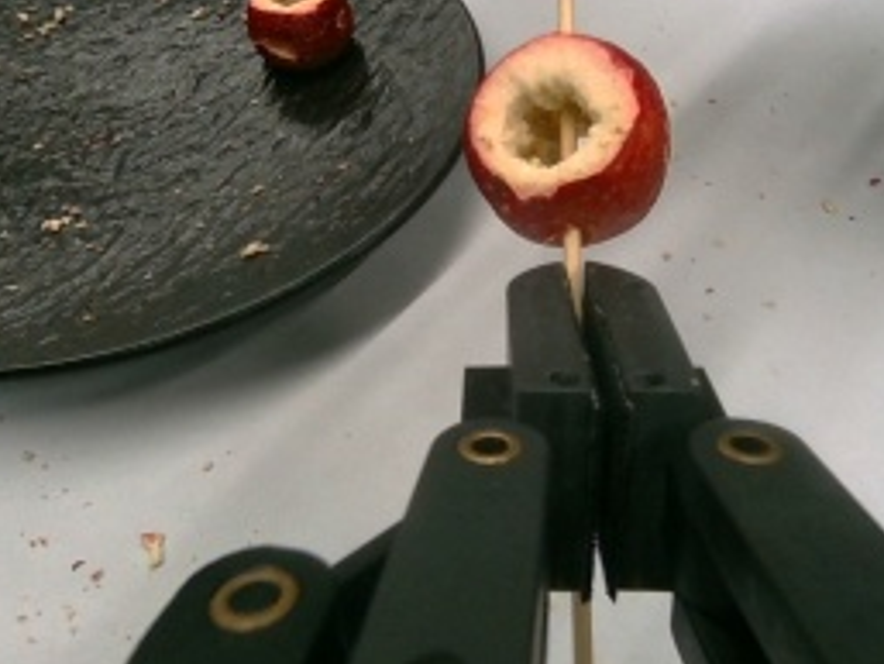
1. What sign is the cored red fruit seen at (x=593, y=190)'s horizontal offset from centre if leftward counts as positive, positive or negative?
Negative
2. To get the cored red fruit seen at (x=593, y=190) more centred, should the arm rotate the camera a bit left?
No
